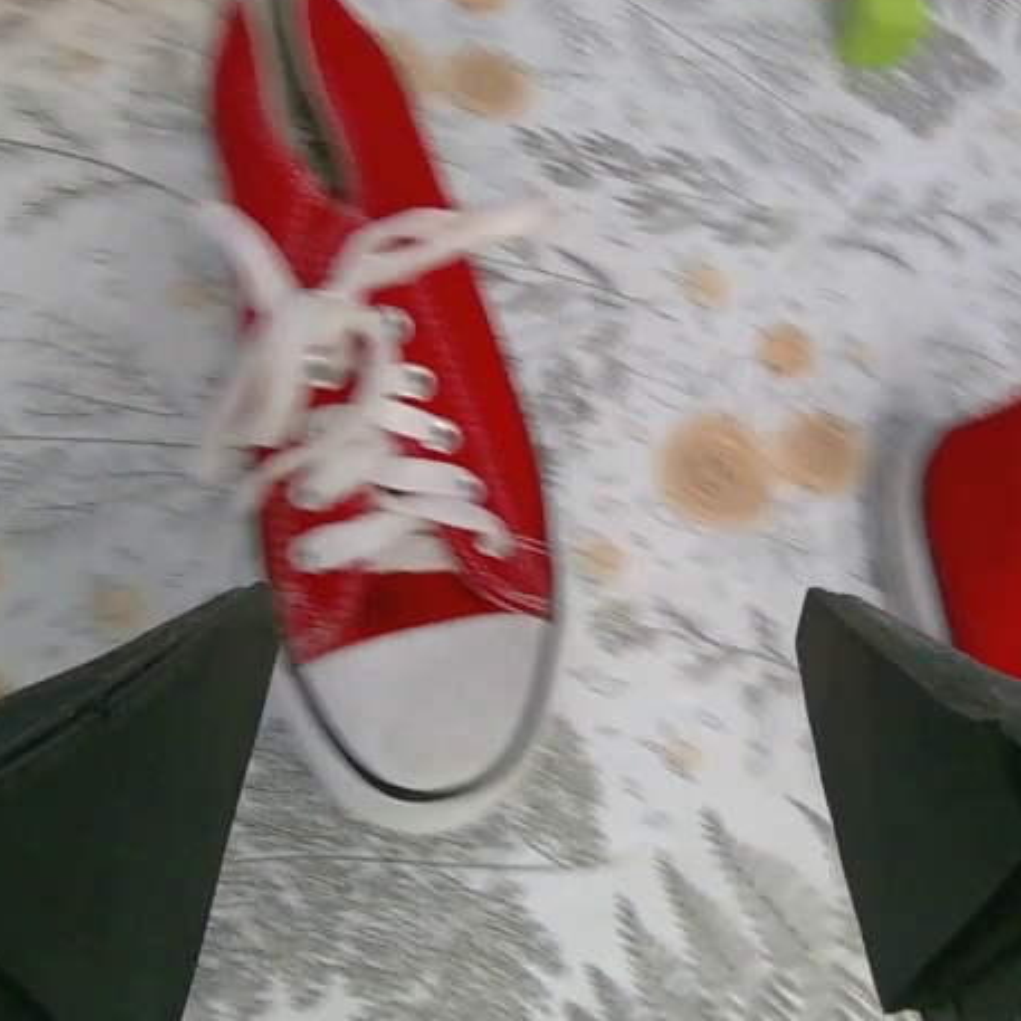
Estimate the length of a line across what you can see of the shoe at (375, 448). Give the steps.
Physical span ≈ 23.0 cm
Opposite edges: (357, 19), (391, 827)
Apparent span = √((391 − 357)² + (827 − 19)²) = 809 px
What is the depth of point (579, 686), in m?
0.298
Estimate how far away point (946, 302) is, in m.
0.365
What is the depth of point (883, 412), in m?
0.346
